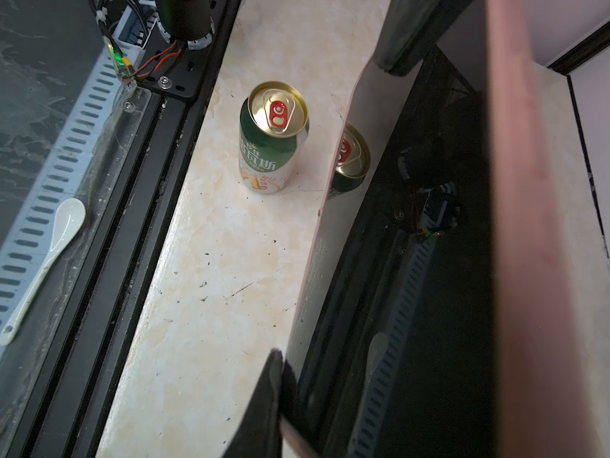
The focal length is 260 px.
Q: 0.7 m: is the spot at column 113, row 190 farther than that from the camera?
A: no
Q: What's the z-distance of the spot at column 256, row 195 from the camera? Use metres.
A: Somewhere near 0.319 m.
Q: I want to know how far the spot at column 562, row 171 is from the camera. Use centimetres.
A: Close to 48.6 cm.
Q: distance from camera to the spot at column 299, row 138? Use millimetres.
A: Close to 229 mm.
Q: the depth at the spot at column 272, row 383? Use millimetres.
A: 74 mm.
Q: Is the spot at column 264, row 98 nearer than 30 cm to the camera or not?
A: yes
